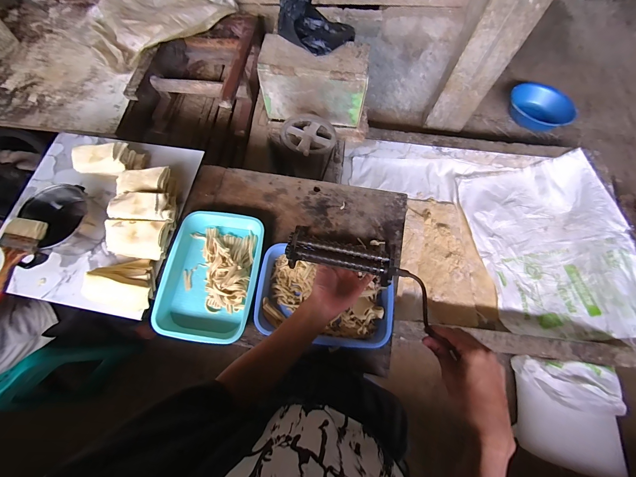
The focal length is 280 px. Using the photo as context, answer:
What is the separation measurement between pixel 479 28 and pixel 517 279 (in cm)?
123.7

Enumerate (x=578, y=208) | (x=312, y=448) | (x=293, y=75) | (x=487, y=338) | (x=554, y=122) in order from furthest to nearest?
(x=554, y=122) > (x=578, y=208) > (x=487, y=338) > (x=293, y=75) > (x=312, y=448)

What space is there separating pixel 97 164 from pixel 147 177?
156 mm

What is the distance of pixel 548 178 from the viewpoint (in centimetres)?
160.2

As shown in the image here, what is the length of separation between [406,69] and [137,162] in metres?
1.53

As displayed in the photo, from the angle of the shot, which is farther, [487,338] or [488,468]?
[487,338]

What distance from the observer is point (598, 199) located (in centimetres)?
149.6

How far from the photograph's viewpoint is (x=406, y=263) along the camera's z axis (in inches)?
58.87

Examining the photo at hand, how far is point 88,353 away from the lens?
1109 millimetres

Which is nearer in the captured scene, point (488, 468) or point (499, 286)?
point (488, 468)

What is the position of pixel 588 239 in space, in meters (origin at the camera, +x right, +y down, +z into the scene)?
(1.438, 0.004, 1.469)

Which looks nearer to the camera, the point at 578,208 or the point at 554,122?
the point at 578,208

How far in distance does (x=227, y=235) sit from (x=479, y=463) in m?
0.65

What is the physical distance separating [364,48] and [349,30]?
0.09 meters

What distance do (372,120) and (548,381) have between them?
5.836 feet

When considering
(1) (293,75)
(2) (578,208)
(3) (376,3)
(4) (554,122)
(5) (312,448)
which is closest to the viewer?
(5) (312,448)

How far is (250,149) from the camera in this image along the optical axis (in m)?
1.06

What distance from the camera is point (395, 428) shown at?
0.50 metres

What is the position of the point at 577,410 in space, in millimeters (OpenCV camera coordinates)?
(1159, 769, 1234)

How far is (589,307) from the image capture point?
55.09 inches

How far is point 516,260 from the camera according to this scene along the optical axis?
1.50m

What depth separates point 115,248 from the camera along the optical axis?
664 mm

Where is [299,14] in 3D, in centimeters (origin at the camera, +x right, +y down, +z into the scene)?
(-5.7, -67.5, 83.1)
